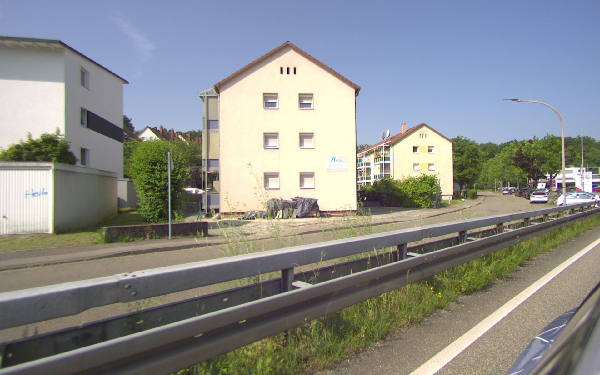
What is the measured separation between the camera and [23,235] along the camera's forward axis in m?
10.5

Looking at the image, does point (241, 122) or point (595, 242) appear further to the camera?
point (241, 122)

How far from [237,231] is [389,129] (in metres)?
48.4

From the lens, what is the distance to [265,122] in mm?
20975

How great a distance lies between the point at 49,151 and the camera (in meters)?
16.7

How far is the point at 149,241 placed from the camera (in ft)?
32.8

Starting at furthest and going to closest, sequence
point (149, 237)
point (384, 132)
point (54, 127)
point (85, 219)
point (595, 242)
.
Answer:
point (384, 132) → point (54, 127) → point (85, 219) → point (149, 237) → point (595, 242)

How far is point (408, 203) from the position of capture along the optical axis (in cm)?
2983

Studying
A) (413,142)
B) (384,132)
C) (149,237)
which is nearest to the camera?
(149,237)

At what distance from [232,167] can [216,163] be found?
6.66ft

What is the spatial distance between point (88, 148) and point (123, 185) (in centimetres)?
559

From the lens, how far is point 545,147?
36.8 m

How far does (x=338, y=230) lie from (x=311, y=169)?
25.3ft

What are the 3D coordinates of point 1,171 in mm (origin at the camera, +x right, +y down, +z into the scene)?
(-9972, -417, 10503)

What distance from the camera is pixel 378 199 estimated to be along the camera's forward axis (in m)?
38.6

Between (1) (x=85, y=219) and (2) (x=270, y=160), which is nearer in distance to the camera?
(1) (x=85, y=219)

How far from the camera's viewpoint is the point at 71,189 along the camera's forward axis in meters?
11.9

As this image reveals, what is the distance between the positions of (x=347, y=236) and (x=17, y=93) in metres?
22.3

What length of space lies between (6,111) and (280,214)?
60.1 feet

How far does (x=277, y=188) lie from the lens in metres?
21.0

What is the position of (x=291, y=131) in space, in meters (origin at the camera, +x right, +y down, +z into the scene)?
(-0.33, -3.42, 21.07)

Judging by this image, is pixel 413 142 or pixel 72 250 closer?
pixel 72 250

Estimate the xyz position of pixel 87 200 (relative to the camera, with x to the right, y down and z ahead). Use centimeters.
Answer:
(-888, 67, 1323)
